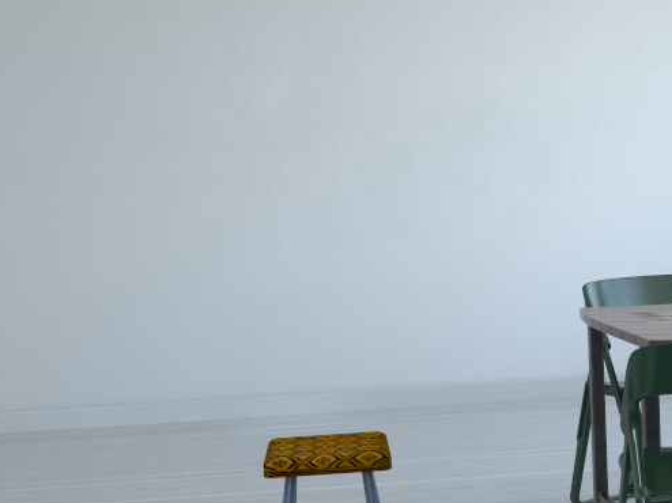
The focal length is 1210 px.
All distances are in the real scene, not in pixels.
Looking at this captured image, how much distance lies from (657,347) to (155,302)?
5.23m

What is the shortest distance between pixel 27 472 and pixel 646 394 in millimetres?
4390

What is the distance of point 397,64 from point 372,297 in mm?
1507

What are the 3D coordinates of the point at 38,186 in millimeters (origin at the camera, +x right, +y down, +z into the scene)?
(-1859, -400, 7843)

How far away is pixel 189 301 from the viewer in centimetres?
788

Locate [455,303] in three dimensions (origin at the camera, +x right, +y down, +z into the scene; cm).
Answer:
(78, 34, 789)

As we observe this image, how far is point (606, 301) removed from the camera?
5073 millimetres

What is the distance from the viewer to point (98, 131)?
7825 mm

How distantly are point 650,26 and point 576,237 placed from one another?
146 cm

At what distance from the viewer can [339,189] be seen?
7.85m

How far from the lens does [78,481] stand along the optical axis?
20.7 ft

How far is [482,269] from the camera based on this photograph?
25.8 feet

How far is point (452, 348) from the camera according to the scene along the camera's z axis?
7.90 metres

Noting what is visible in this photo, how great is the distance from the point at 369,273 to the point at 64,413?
214 centimetres

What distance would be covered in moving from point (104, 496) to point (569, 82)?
398 cm

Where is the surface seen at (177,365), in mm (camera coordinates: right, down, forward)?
(-1017, 737, 7893)

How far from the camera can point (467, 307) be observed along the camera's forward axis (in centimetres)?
789

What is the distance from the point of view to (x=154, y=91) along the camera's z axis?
782 centimetres
